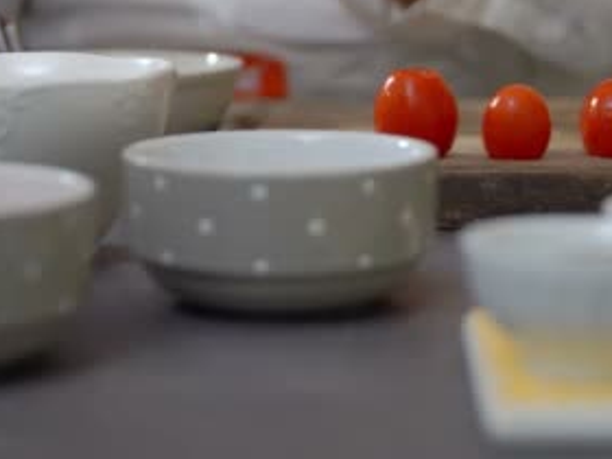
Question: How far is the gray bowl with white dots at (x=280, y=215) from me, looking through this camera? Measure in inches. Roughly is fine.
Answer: Approximately 30 in

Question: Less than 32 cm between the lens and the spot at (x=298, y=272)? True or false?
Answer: False

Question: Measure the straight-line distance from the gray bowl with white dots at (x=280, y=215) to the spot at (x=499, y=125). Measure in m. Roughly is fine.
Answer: Approximately 0.26 m

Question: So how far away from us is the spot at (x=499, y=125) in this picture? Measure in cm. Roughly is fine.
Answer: Approximately 100 cm

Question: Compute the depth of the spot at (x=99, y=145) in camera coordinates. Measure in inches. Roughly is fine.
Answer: Approximately 33 in

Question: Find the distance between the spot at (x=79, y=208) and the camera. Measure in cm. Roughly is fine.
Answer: Approximately 72 cm

